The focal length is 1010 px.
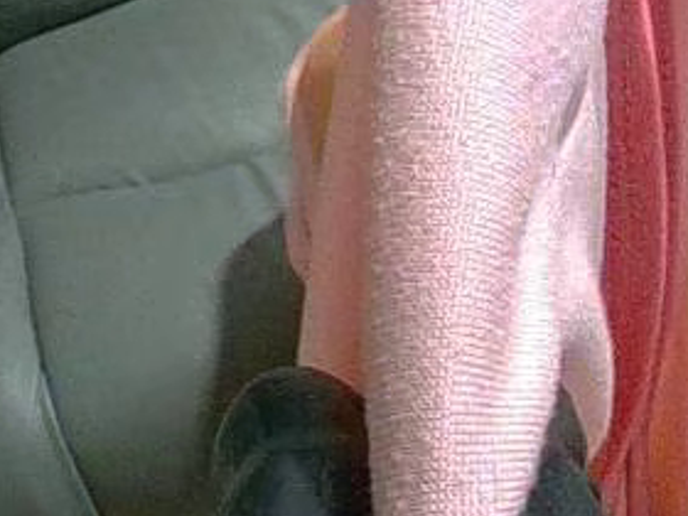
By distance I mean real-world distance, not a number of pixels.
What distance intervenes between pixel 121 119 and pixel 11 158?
8.8 centimetres

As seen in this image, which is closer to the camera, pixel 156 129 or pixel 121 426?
pixel 121 426

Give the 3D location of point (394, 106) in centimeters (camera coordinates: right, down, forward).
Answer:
(0.3, -1.0, 6.9)

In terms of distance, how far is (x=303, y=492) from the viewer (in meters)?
0.066

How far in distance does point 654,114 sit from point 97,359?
46.8 cm

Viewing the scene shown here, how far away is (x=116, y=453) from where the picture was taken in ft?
1.787

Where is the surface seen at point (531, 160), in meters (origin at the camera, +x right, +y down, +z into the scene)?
(0.013, -0.007, 0.072)

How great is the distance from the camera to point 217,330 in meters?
0.566

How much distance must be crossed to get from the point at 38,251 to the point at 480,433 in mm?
618

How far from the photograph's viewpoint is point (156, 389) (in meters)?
0.552

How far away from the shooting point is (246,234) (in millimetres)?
613

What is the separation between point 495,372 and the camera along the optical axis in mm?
65

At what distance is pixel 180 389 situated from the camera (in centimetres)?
55.3

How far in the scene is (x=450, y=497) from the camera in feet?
0.201

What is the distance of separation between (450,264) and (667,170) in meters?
0.081

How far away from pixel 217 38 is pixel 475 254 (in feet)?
2.547

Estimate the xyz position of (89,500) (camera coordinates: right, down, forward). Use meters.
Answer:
(-0.142, 0.135, 0.543)

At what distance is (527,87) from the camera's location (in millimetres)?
72

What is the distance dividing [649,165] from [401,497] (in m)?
0.088
